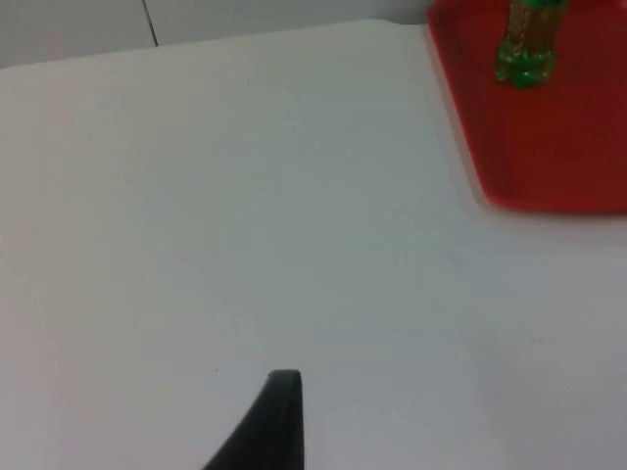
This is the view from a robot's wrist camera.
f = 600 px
I need to know which is nearer the camera, the tray at [549, 146] or pixel [537, 360]. Pixel [537, 360] is the nearer one.
Give me the range from the camera to pixel [422, 291]. Use mm. Depth: 478 millimetres.
Which sits closer to the camera, pixel [12, 265] or pixel [393, 387], in this frame? Pixel [393, 387] is nearer the lens.
